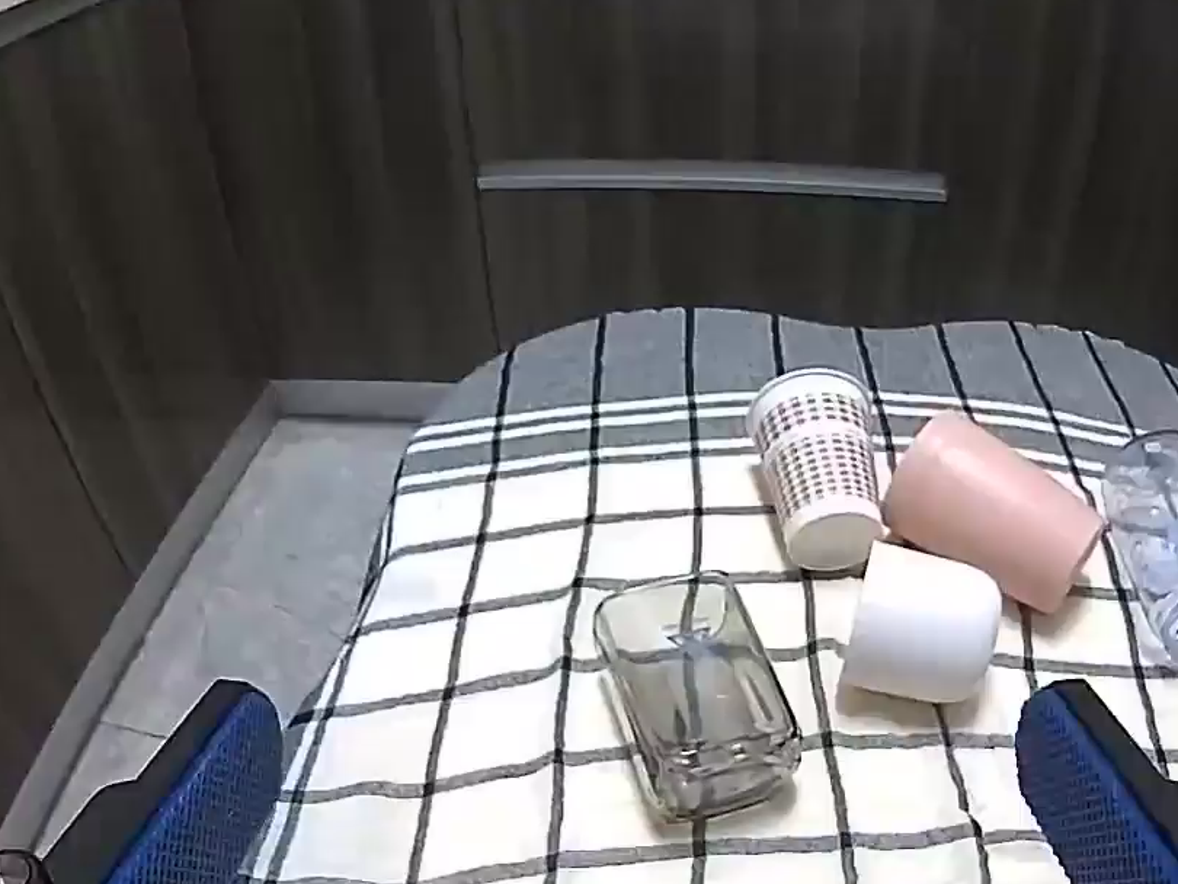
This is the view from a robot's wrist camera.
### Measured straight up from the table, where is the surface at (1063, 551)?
~46 millimetres

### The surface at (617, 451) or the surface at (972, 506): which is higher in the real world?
the surface at (972, 506)

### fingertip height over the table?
~236 millimetres

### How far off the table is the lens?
~343 millimetres

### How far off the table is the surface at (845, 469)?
~51 millimetres

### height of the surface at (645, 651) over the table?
~53 millimetres

